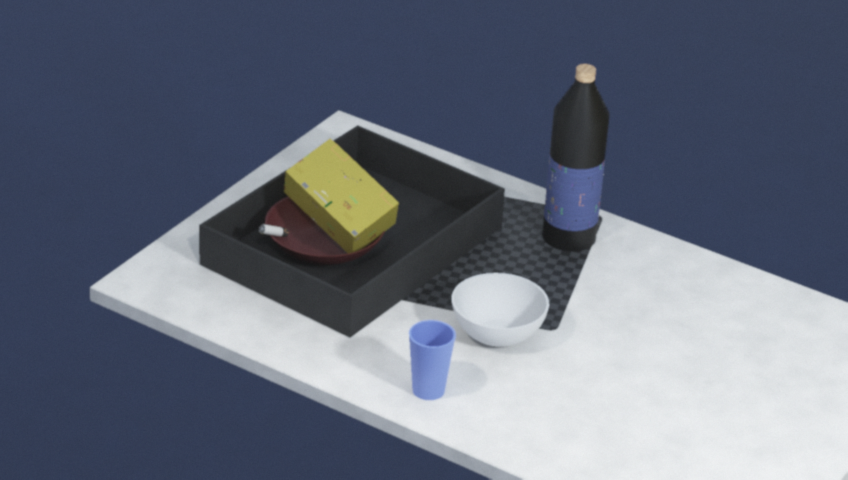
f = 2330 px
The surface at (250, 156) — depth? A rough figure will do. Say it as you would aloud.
Five hundred seventy-one centimetres.
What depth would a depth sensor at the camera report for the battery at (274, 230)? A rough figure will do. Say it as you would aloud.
Three hundred sixty-four centimetres.
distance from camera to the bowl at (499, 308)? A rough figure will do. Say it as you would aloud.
Three hundred fifty-eight centimetres.
